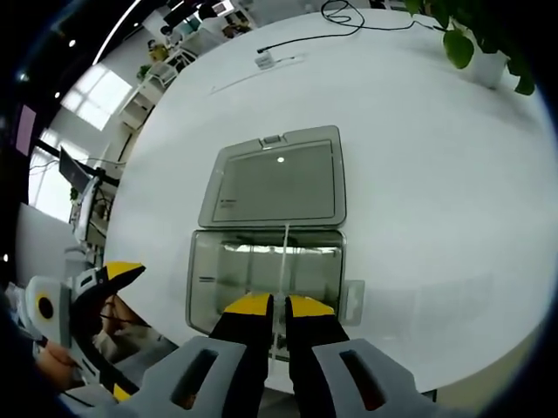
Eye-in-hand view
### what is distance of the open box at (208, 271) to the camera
20.9 cm

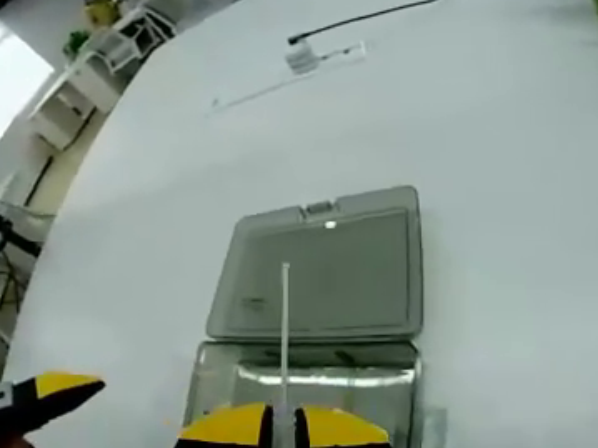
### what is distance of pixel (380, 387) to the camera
21.8 cm

